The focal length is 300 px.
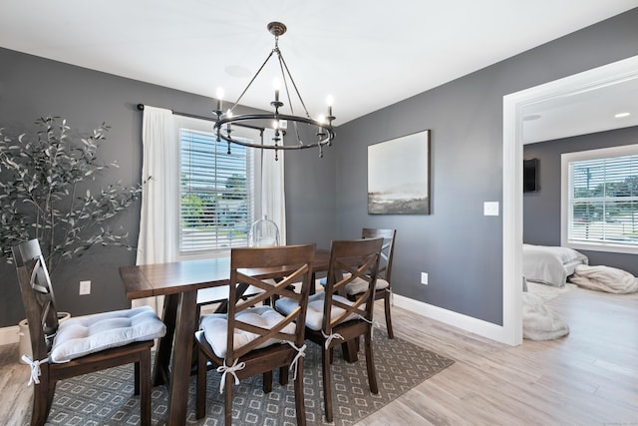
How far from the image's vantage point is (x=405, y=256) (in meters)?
3.52

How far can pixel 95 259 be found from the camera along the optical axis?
2809 millimetres

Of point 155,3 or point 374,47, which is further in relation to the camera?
point 374,47

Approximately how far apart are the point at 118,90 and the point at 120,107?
0.16m

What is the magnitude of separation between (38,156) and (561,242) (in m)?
7.48

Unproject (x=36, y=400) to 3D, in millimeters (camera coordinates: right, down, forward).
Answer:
(-1257, 834, 1316)

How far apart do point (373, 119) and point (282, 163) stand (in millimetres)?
1347

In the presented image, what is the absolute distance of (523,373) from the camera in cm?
208

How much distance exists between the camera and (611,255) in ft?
16.3

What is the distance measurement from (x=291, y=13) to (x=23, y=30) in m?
2.04

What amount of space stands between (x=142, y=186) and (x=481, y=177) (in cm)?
333

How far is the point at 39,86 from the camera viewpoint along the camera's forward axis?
2602mm

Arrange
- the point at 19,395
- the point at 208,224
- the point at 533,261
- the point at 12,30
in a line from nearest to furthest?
the point at 19,395, the point at 12,30, the point at 208,224, the point at 533,261

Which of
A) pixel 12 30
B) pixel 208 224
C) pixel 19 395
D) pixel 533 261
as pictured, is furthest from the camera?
pixel 533 261

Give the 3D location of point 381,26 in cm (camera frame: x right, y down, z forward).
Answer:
(45, -136, 216)

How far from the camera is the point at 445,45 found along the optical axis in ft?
7.85

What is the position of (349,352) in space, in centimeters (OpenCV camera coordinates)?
(23, 106, 224)

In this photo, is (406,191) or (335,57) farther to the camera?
(406,191)

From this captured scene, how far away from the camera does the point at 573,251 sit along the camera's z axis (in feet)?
16.4

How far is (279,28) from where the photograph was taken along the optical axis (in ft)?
7.04

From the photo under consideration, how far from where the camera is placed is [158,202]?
3043mm

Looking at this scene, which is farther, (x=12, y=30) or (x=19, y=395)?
(x=12, y=30)

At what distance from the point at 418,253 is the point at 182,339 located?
2.60 metres
